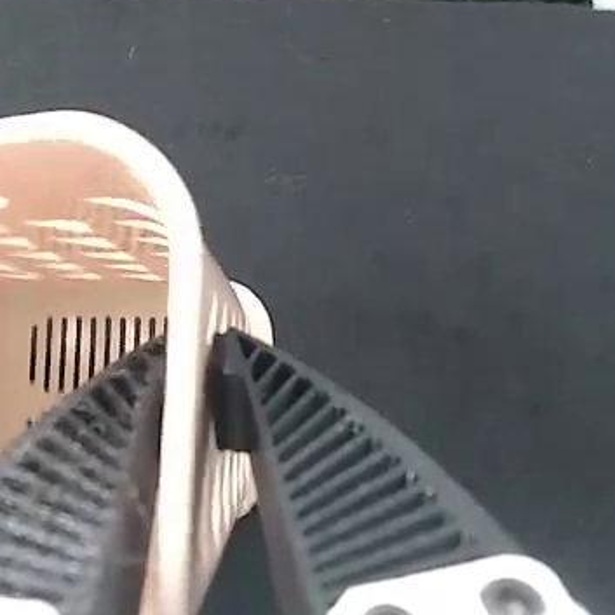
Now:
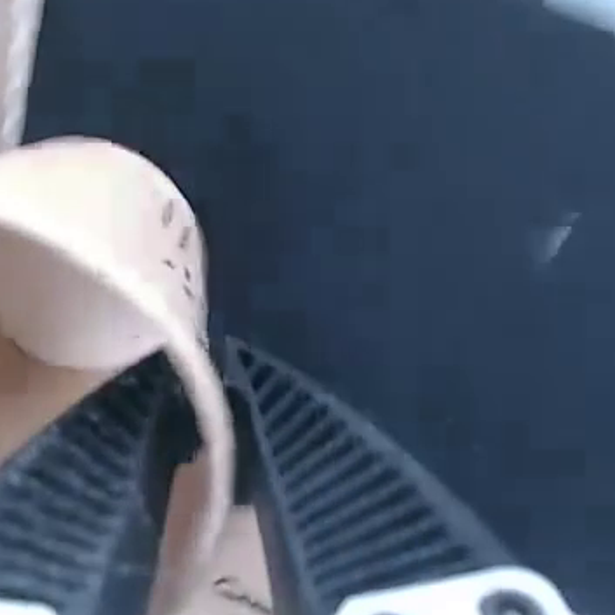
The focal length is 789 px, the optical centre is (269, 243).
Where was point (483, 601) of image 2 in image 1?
on the gripper
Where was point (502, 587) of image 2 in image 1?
on the gripper
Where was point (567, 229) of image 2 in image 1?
out of view
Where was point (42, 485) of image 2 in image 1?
on the gripper
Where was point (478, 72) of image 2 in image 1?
out of view
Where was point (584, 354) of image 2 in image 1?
out of view
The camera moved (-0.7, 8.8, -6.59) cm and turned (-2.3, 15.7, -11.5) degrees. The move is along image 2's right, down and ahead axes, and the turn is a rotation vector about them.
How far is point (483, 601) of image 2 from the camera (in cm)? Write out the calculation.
In image 1: it moves with the camera, so can't triangulate
Estimated depth ≈ 7.7 cm
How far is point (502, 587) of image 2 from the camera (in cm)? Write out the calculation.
In image 1: it moves with the camera, so can't triangulate
Estimated depth ≈ 7.8 cm
